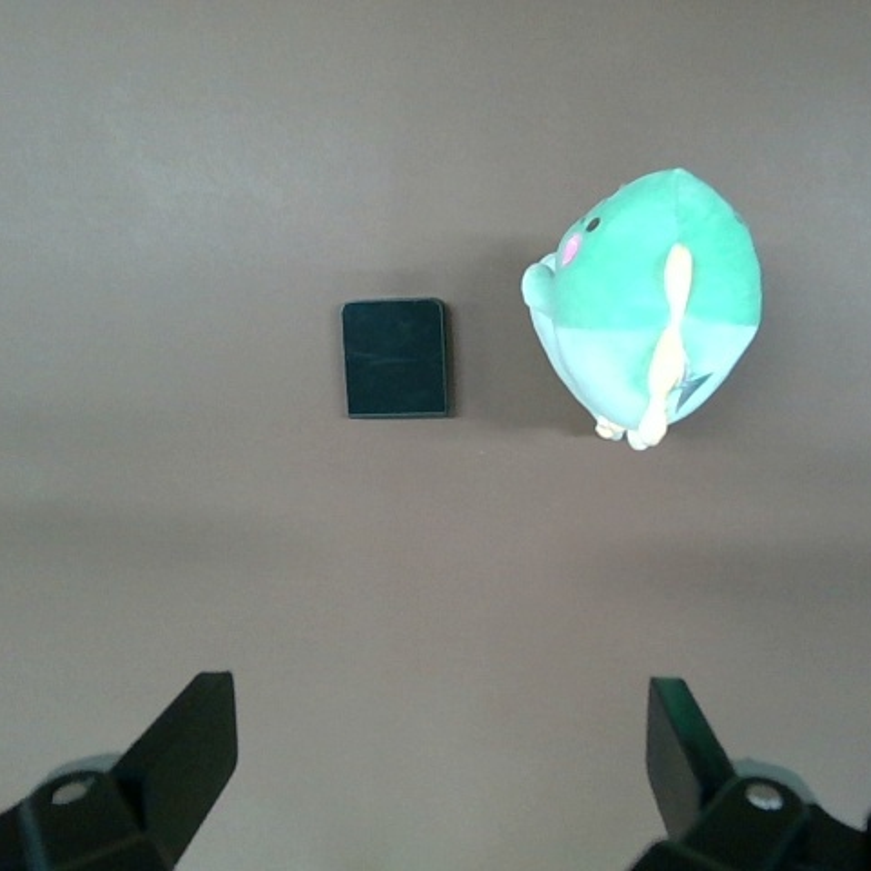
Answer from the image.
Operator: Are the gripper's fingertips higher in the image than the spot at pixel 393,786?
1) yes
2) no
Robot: 1
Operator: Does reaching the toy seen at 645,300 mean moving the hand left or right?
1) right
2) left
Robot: 1
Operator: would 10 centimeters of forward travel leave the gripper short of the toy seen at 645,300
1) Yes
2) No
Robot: 1
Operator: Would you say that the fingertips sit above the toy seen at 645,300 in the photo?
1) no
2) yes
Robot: 1
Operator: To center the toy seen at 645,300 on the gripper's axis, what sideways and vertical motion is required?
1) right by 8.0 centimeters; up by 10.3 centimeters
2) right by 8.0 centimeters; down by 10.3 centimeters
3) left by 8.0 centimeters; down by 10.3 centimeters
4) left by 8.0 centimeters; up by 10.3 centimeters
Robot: 1
